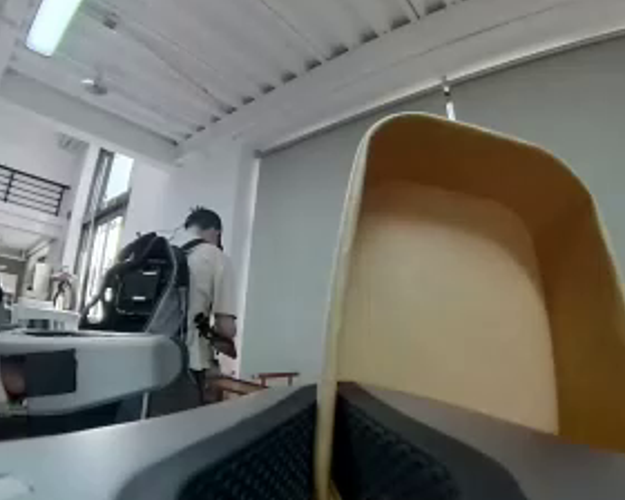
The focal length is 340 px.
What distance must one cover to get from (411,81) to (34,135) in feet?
27.36

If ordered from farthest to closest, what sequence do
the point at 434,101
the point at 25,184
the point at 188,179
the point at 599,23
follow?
the point at 25,184, the point at 188,179, the point at 434,101, the point at 599,23

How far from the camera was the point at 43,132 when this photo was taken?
6.47 metres

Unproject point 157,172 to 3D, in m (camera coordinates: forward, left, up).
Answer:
(3.850, 1.889, 0.906)

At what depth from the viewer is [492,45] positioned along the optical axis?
1592 mm

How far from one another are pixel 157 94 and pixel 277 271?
1840 mm

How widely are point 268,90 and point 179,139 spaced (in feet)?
4.42

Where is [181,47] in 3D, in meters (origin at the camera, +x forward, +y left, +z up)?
(2.089, 0.954, 1.416)

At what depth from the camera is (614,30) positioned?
120.7cm

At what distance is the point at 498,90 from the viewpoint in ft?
5.54

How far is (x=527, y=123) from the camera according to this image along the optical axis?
1.56 m

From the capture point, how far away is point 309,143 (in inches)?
102.83

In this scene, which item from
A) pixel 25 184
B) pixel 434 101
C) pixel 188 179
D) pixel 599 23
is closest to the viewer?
pixel 599 23

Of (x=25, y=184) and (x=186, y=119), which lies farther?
(x=25, y=184)

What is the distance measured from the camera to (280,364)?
2.40 meters

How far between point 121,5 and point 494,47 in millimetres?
2317

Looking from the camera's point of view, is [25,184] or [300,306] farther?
[25,184]

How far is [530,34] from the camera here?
57.15 inches

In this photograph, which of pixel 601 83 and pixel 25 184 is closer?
pixel 601 83

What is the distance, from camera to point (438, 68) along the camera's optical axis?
1827 millimetres

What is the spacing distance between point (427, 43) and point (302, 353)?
2182 mm

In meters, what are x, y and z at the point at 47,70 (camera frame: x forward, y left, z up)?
(2.183, 2.219, 1.423)

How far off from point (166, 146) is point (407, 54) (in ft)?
8.75
